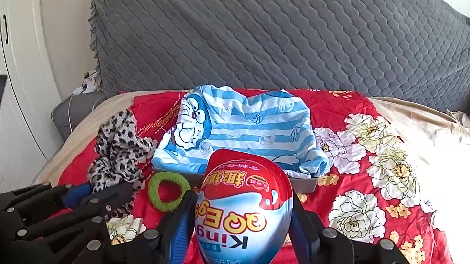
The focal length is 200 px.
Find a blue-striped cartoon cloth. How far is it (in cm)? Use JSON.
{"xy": [269, 125], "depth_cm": 48.4}
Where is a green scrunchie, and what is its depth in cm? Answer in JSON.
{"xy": [165, 207], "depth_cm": 31.6}
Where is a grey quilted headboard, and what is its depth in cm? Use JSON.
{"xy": [254, 15], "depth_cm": 59.6}
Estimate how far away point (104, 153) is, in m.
0.15
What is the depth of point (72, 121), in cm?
76.6
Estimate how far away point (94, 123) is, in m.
0.55
